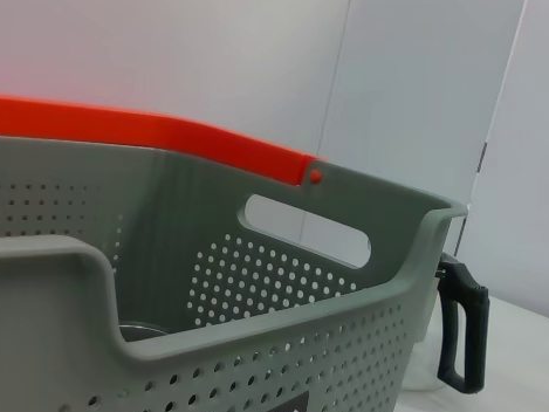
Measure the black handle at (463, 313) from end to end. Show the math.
Real size ≈ 11.0 cm
Opposite edges: (463, 263), (463, 392)
Size in the image = 392 - 263 = 129 px
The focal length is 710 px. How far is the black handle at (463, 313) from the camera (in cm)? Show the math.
Depth = focal length * real size / size in the image = 710 * 11.0 / 129 = 60.5 cm
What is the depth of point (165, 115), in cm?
53.6
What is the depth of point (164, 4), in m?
0.510
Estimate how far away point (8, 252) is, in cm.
16.8
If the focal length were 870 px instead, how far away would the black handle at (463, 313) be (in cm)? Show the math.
Depth = focal length * real size / size in the image = 870 * 11.0 / 129 = 74.2 cm
